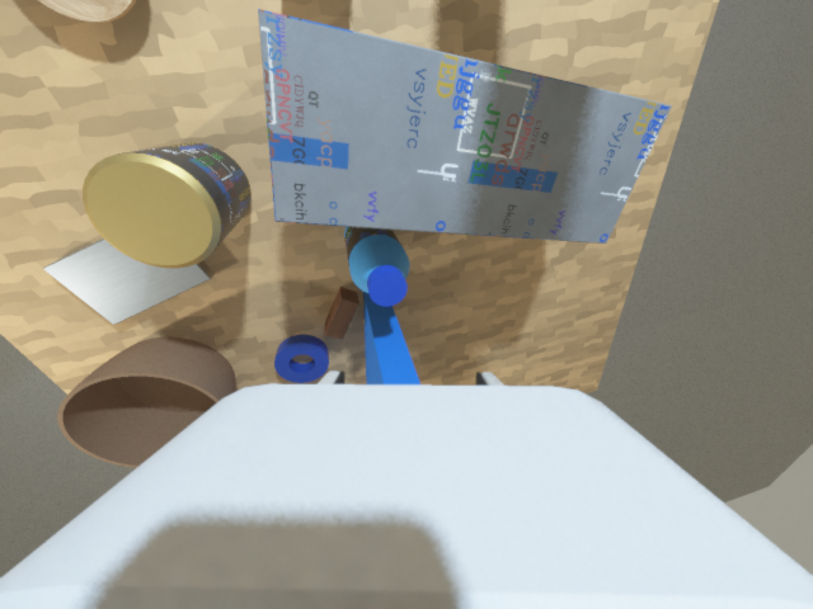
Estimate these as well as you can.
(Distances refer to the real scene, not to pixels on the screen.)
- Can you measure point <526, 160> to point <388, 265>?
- 12 cm
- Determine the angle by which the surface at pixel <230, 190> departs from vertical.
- 0°
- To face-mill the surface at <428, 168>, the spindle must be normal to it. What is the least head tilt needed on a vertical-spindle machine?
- 0°
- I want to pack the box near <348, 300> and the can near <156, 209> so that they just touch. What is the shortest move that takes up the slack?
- 12 cm
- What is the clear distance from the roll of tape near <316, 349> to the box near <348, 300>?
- 3 cm
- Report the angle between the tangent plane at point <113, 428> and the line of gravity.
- 8°
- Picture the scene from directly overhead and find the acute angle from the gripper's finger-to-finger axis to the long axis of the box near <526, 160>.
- 8°
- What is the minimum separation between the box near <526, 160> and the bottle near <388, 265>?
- 2 cm
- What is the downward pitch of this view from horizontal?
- 56°
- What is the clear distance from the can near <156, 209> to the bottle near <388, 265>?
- 9 cm
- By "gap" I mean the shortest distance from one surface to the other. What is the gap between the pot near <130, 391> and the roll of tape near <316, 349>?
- 5 cm
